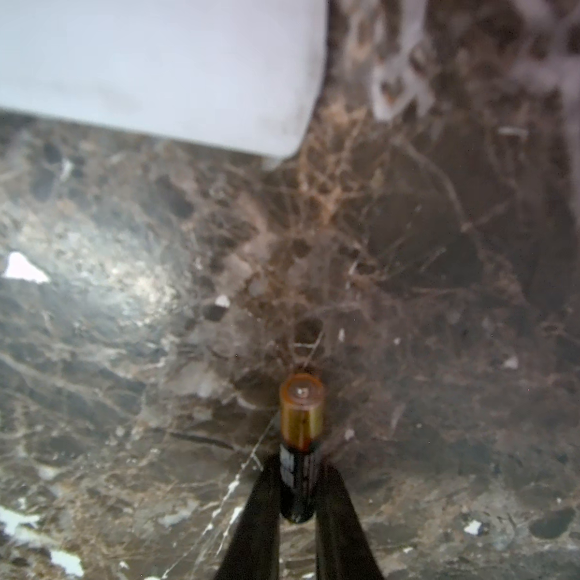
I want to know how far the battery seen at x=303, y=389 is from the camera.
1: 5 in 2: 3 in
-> 2
